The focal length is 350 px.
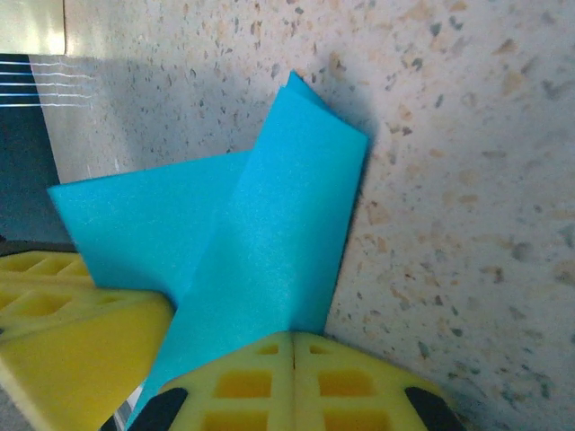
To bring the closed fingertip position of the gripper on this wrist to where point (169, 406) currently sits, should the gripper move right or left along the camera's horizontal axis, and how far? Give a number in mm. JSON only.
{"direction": "left", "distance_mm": 22}

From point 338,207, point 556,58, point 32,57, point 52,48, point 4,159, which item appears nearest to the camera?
point 556,58

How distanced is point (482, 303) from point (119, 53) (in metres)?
0.20

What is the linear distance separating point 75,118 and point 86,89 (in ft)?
0.29

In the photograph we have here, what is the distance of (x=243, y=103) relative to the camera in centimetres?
9.7

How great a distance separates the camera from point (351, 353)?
0.252 ft

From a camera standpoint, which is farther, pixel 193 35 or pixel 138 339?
pixel 193 35

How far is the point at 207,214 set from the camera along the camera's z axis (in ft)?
0.30

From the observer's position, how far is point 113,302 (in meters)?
0.09

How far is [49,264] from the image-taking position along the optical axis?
0.366 feet

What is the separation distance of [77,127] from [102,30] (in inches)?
6.71

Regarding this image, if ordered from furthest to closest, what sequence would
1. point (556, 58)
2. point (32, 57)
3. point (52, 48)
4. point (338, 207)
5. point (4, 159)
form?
point (4, 159), point (32, 57), point (52, 48), point (338, 207), point (556, 58)

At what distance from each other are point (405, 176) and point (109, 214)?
0.08m

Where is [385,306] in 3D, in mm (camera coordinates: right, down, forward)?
(20, 18, 71)

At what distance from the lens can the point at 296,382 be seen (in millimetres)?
66

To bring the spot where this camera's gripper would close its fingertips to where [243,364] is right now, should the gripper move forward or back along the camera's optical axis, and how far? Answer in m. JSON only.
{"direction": "back", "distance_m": 0.020}

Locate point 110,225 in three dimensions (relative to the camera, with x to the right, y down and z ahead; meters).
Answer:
(-0.048, 0.002, 0.095)

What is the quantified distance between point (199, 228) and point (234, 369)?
0.124ft

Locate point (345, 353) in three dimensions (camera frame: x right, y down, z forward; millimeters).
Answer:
(12, 29, 77)

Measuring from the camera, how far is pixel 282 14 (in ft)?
0.25

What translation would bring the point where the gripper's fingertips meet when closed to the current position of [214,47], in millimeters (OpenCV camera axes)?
(-23, -85, 10)

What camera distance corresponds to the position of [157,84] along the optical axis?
0.14 meters

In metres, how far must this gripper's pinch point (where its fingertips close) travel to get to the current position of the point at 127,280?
0.05

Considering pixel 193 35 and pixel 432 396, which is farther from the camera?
pixel 193 35

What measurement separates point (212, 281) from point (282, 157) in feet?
0.12

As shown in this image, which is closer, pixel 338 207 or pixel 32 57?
pixel 338 207

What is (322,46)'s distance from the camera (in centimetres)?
7.0
